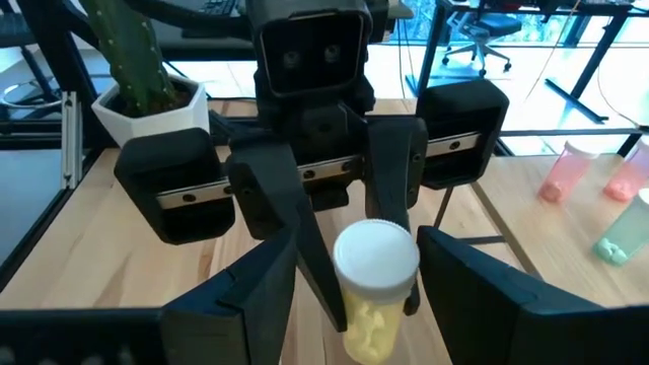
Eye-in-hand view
To reach the white plant pot located at (x=190, y=117), the hand has to go left.
From the end effector fingertips to the small yellow bottle located at (x=375, y=248) it is 0.011 m.
Along the gripper's pointing direction, the white plant pot located at (x=190, y=117) lies ahead of the fingertips by 0.352 m.
